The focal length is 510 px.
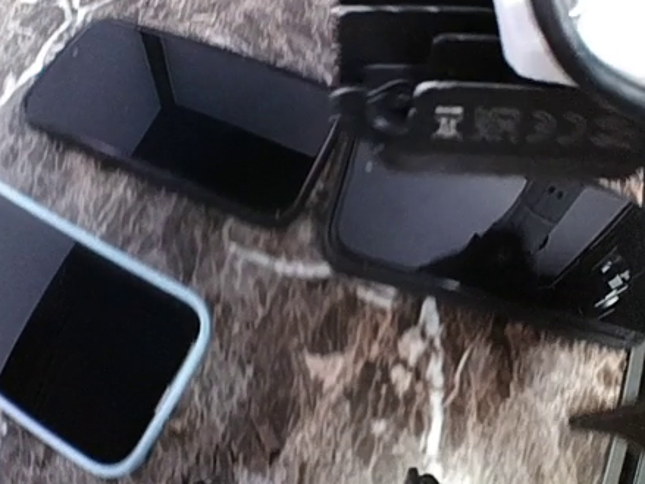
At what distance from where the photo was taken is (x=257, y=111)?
21.7 centimetres

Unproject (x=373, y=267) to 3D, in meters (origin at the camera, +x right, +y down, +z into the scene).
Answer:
(0.020, 0.010, 0.196)

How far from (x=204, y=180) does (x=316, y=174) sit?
46 millimetres

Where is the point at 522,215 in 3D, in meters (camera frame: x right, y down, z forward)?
(0.086, -0.011, 0.207)

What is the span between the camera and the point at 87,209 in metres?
0.202

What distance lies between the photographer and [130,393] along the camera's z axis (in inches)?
6.44

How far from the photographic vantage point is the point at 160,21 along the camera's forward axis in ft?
0.819

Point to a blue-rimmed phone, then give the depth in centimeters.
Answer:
(44, 319), 17.0 centimeters

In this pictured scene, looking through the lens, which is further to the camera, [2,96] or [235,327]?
[2,96]

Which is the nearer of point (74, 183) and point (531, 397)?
point (531, 397)

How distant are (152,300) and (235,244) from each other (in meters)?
0.042

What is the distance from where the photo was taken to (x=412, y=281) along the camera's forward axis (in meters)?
0.194

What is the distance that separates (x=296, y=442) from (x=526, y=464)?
3.55 inches

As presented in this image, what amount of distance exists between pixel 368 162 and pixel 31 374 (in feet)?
0.524

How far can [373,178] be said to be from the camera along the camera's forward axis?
20.9 cm

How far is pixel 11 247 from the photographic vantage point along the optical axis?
0.589ft

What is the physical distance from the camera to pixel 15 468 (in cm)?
15.6
